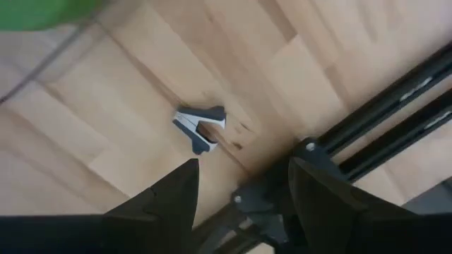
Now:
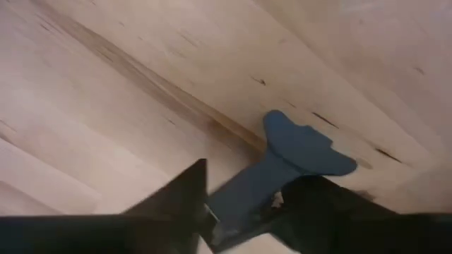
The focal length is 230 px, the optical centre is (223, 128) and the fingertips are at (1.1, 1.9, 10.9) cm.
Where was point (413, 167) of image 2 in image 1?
[255, 133]
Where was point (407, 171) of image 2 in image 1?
[252, 135]
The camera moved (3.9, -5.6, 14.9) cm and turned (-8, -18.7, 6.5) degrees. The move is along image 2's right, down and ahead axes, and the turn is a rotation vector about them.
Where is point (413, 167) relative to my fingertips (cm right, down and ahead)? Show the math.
Same point in image 1: (255, 133)
Lens distortion: small
Without the rotation = (255, 133) rotated by (8, 18.7, -6.5) degrees = (337, 91)
Shift in x = 337 − 413 = -76 px
Pixels from centre = 337 − 223 = 114 px
Depth = (focal length × move right − pixels from centre × move ahead) / shift = (230 × 3.9 − 114 × 14.9) / (-76) = (897 − 1698.6) / (-76) = -801.6 / (-76) = 10.5 cm
Right of the camera = (x − centre x) × depth / focal length = (413 − 223) × 10.5 / 230 = 8.7 cm
Down from the camera = (y − centre y) × depth / focal length = (167 − 128) × 10.5 / 230 = 1.8 cm
Offset = (right, down, depth) − fingertips = (8.7, 1.8, 10.5) − (1.1, 1.9, 10.9) = (7.6, -0.1, -0.4) cm
Between the fingers? no
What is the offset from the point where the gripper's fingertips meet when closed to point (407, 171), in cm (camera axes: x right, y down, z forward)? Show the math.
Same point in image 1: (252, 135)
Lens distortion: small
Without the rotation = (252, 135) rotated by (8, 18.7, -6.5) degrees = (334, 93)
Shift in y = 93 − 171 = -78 px
Pixels from centre = 93 − 128 = -35 px
Depth = (focal length × move down − pixels from centre × move ahead) / shift = (230 × (-5.6) − (-35) × 14.9) / (-78) = (-1288 − (-521.5)) / (-78) = -766.5 / (-78) = 9.8 cm
Right of the camera = (x − centre x) × depth / focal length = (407 − 223) × 9.8 / 230 = 7.8 cm
Down from the camera = (y − centre y) × depth / focal length = (171 − 128) × 9.8 / 230 = 1.8 cm
Offset = (right, down, depth) − fingertips = (7.8, 1.8, 9.8) − (1.1, 1.9, 10.9) = (6.7, -0.1, -1.1) cm
Between the fingers? no
